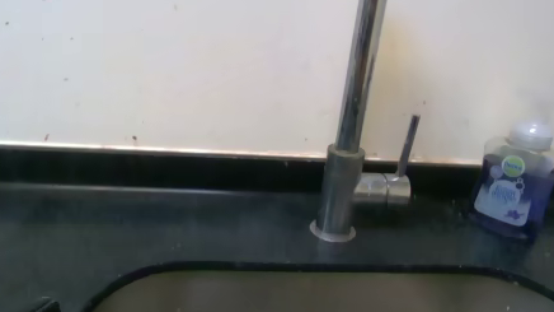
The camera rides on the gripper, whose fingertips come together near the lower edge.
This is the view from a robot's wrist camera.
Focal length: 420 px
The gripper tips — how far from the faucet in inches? ~11.2 inches
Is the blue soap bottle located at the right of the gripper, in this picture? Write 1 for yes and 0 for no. 1
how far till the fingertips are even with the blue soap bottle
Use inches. ~11.2 inches
